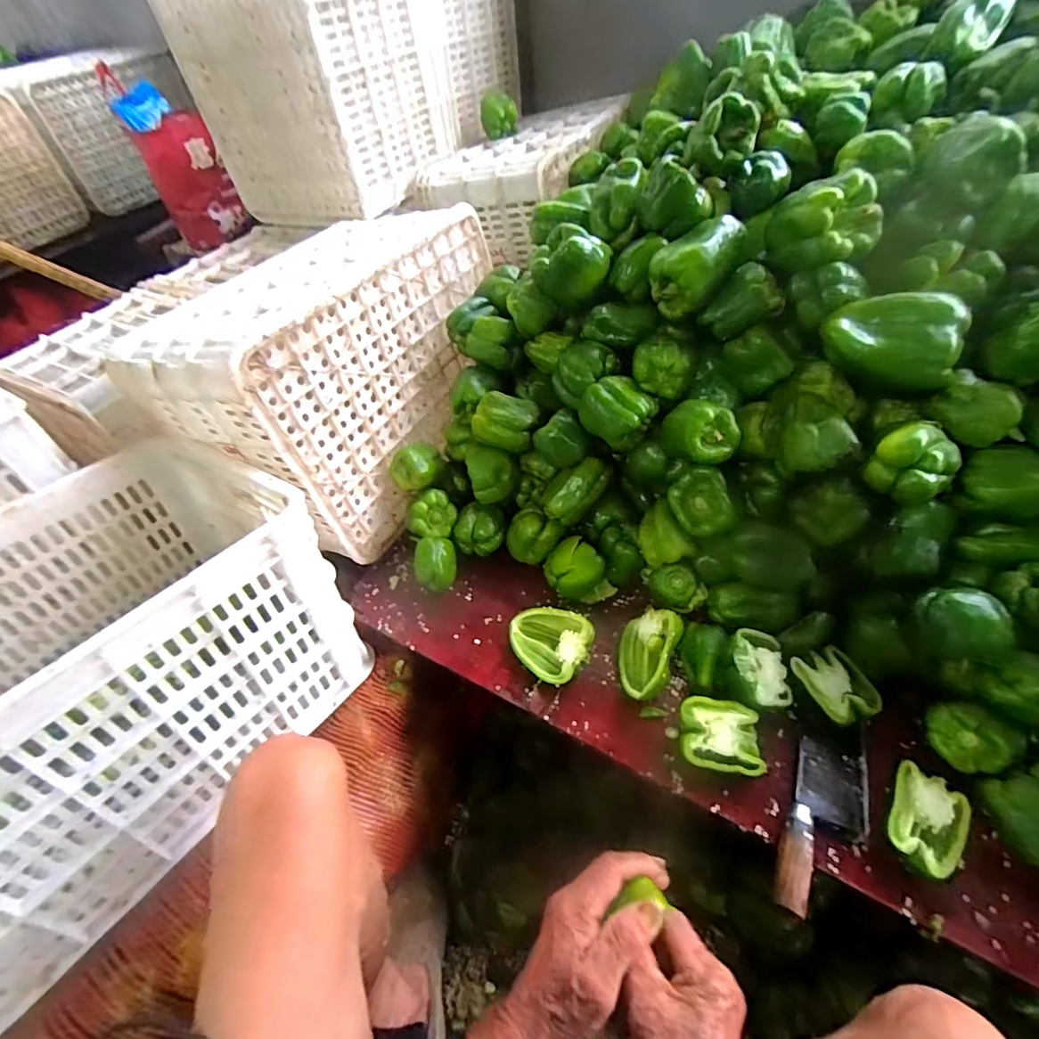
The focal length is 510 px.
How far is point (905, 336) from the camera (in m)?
0.476
